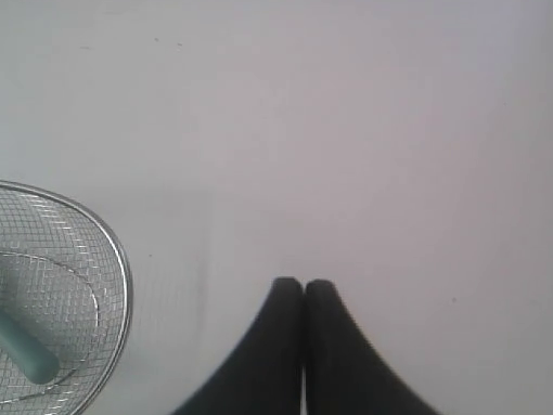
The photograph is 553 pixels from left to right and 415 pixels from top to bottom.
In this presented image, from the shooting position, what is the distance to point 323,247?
47.0 centimetres

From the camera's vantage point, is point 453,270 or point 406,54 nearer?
point 453,270

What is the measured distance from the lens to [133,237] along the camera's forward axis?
0.493m

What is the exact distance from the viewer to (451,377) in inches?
16.61

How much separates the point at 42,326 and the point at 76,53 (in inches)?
11.11

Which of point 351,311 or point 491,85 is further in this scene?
point 491,85

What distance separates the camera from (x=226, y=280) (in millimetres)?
470

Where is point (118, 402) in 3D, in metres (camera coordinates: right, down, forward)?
(-0.126, 0.157, 0.447)

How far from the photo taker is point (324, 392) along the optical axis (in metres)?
0.080

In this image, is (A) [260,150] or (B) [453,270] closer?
(B) [453,270]

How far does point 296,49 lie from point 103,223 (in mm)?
261

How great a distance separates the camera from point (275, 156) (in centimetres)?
50.5

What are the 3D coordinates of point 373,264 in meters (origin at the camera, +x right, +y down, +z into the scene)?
(0.084, 0.049, 0.459)

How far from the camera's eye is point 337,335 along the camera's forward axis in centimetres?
9.0

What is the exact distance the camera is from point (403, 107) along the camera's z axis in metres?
0.507

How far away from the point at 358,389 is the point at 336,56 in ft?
1.632

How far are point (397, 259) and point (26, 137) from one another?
1.244 ft

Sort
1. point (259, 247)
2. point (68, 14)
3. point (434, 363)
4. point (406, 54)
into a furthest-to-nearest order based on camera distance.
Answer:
point (68, 14) → point (406, 54) → point (259, 247) → point (434, 363)

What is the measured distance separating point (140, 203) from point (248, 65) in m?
0.176

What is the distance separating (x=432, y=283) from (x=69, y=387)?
30.8 cm

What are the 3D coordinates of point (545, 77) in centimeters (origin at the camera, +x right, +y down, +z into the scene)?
(25.9, -12.5, 50.1)

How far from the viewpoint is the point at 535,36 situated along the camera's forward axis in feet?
1.702

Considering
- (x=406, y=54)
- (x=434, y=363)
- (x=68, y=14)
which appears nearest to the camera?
(x=434, y=363)
